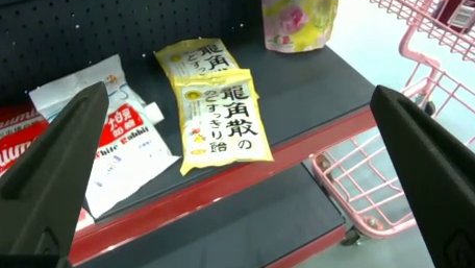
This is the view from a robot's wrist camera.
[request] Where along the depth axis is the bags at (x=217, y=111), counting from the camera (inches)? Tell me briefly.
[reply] From the lens, the bags at (x=217, y=111) is about 21.2 in away.
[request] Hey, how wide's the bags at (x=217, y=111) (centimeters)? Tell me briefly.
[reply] The real width of the bags at (x=217, y=111) is roughly 12.3 cm.
